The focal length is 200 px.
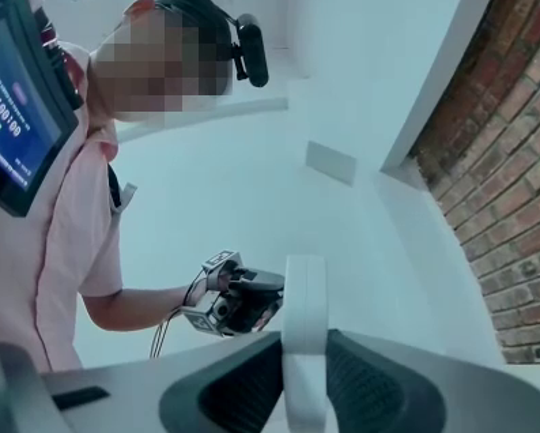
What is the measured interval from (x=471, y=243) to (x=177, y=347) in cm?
96.0

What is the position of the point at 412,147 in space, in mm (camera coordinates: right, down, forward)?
(525, -270, 645)

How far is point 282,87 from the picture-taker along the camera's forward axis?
3.878ft

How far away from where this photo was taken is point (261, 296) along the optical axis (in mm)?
329

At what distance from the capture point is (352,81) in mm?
692

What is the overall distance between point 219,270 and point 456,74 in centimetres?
78.5

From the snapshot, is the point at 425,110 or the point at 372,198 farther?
the point at 372,198

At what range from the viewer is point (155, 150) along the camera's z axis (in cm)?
106.4

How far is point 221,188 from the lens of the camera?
0.881 m

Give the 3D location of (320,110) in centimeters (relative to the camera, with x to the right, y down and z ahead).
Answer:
(22.3, -49.7, 89.3)

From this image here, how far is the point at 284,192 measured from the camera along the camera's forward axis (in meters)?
0.844

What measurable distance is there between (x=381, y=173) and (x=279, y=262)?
0.488 meters

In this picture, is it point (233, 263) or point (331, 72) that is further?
point (331, 72)

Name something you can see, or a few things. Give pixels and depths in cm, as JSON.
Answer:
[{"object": "round white plastic tape-measure case", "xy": [304, 341], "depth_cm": 9.7}]

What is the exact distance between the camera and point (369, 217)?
0.713 metres

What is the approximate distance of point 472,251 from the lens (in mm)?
434

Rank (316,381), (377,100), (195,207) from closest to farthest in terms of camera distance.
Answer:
(316,381) → (377,100) → (195,207)

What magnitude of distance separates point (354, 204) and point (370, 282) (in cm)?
32.0
